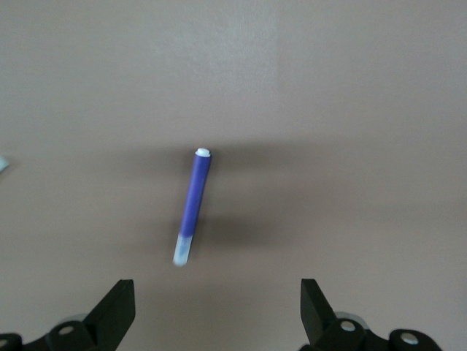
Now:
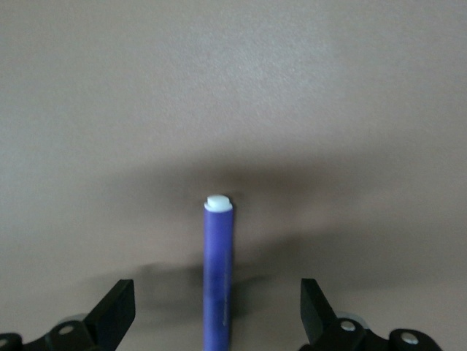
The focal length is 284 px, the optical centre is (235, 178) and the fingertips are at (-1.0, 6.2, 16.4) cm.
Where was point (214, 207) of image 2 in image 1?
[201, 153]
